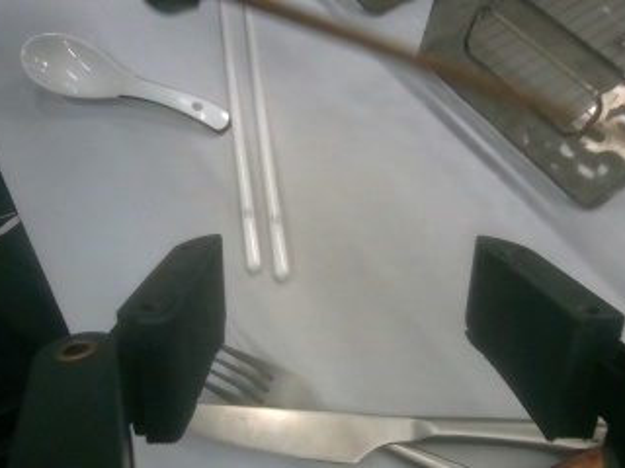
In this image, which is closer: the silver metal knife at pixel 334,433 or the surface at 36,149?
the silver metal knife at pixel 334,433
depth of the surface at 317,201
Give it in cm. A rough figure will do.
approx. 24 cm
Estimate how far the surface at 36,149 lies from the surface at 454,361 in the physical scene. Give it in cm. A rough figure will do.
approx. 27 cm
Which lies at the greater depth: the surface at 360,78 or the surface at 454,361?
the surface at 360,78
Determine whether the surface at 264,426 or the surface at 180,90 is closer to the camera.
the surface at 264,426
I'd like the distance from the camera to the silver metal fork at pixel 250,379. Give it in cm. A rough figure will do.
approx. 19 cm
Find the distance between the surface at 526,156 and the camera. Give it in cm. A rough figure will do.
approx. 25 cm
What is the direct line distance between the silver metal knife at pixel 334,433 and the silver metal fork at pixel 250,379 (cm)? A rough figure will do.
approx. 4 cm
